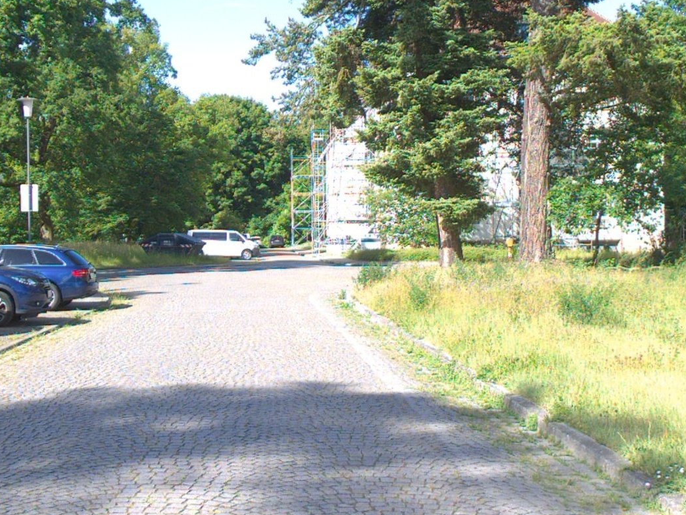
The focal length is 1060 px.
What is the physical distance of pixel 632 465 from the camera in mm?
7061

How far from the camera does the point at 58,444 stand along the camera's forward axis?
7860 mm

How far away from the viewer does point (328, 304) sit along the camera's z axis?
988 inches

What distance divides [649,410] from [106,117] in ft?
222

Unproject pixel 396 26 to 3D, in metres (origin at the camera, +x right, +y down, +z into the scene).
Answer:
(1.66, -6.79, 32.82)

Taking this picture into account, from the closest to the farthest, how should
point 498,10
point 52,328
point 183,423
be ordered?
point 183,423 → point 52,328 → point 498,10

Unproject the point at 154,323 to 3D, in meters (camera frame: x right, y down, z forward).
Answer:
(-3.41, 1.13, 19.08)

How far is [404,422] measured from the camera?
902 centimetres

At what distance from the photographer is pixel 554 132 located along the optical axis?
37.6 meters

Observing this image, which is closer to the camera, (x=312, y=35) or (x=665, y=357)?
(x=665, y=357)

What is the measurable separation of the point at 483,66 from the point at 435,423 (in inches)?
951

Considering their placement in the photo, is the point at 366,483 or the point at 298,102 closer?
the point at 366,483

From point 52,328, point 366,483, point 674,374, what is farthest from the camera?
point 52,328

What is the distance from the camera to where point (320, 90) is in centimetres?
3416

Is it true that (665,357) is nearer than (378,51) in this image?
Yes

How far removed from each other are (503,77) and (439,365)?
19.7m

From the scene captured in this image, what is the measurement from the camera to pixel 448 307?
676 inches

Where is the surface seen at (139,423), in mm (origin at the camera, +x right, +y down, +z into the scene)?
(-1680, 1304, 8713)

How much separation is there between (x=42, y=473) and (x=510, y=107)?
102ft

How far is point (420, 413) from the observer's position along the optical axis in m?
9.41

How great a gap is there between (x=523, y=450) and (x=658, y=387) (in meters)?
1.70

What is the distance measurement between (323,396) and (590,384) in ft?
8.13

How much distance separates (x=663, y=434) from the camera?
24.5 feet
